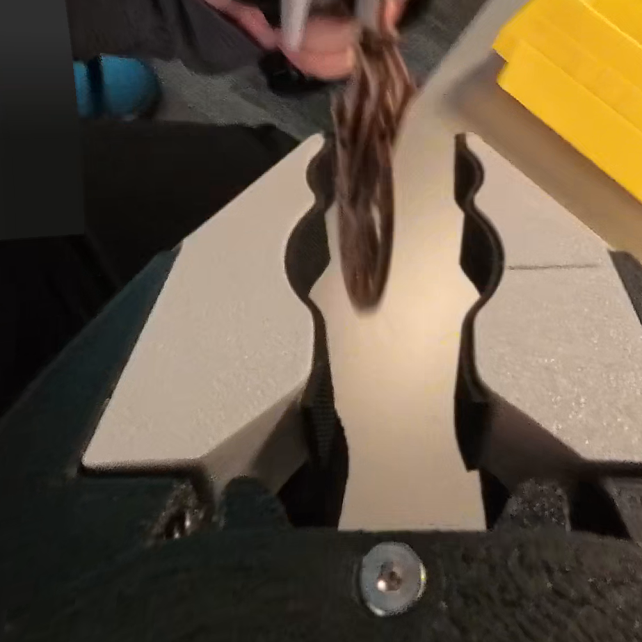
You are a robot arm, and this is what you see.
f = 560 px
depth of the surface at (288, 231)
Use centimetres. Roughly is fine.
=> 10 centimetres
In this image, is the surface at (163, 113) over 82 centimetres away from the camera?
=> Yes
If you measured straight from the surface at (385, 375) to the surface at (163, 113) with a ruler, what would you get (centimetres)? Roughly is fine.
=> 109 centimetres
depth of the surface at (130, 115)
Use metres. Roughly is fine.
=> 1.14 metres
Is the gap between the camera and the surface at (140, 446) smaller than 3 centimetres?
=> No
